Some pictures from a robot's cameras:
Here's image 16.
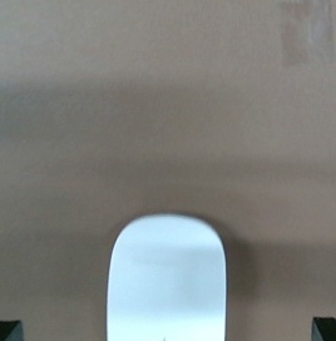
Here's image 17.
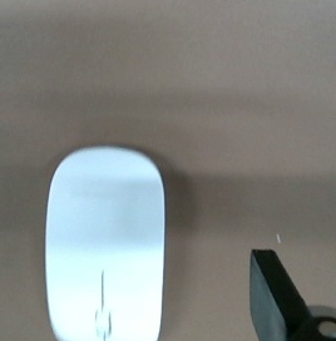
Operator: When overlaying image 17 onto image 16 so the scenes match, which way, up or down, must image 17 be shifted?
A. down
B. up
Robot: A.
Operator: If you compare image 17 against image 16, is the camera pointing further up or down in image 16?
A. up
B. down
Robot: A.
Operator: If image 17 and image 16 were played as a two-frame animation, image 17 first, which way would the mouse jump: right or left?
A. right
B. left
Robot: A.
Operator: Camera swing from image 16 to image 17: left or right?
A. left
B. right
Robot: B.
